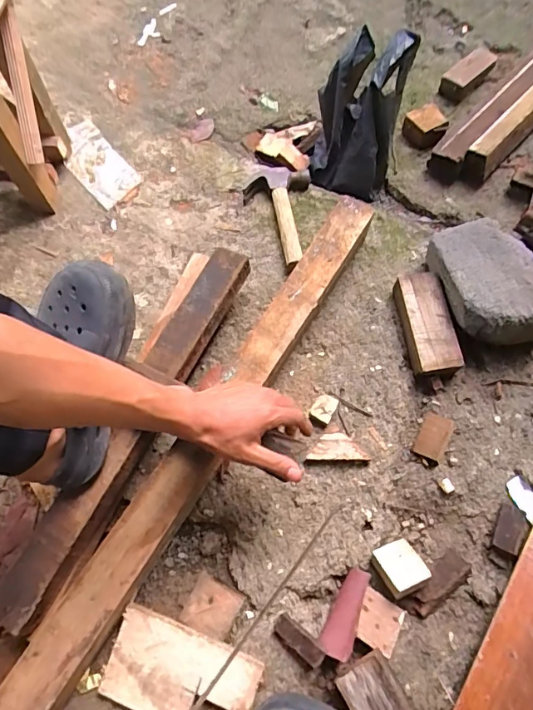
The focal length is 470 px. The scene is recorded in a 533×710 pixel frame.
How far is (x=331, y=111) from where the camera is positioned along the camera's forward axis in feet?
2.719

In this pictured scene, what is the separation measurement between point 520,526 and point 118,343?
543mm

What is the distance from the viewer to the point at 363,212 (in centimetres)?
74.0

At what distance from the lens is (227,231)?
839mm

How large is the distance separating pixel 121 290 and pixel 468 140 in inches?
27.12

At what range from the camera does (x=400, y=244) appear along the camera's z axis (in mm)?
809

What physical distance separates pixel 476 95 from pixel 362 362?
0.651 metres

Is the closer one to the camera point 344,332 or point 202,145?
point 344,332

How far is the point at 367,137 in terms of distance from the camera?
0.810m

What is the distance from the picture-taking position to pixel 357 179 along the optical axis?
2.823 ft

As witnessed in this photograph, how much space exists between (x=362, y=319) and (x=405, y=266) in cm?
12.6

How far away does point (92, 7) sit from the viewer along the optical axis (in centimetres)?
118.0

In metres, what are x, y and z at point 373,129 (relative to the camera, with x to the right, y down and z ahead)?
(0.182, -0.384, 0.797)

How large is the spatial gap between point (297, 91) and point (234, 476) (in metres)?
0.815

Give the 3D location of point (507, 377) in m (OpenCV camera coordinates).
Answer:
(0.355, 0.034, 0.691)

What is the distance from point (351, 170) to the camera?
2.799 ft

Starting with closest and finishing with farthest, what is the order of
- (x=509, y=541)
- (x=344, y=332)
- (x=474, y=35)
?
(x=509, y=541), (x=344, y=332), (x=474, y=35)

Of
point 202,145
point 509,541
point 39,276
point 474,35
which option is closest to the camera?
point 509,541

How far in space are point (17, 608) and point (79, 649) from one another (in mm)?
93

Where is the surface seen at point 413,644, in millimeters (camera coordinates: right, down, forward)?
(178, 351, 569)

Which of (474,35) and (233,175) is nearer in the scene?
(233,175)

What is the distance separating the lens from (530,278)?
0.654m

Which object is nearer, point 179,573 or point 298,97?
point 179,573
